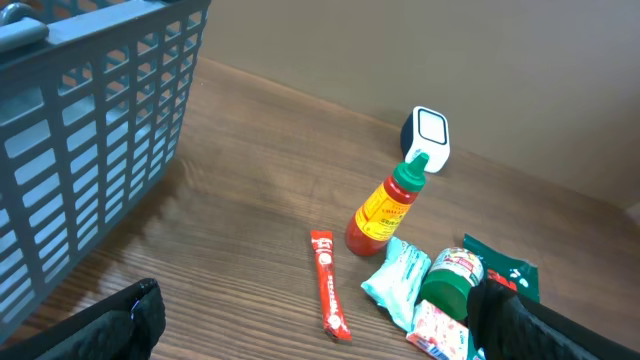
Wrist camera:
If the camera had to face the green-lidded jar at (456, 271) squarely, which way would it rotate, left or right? Right
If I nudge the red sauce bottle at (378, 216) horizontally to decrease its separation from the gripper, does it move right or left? Left
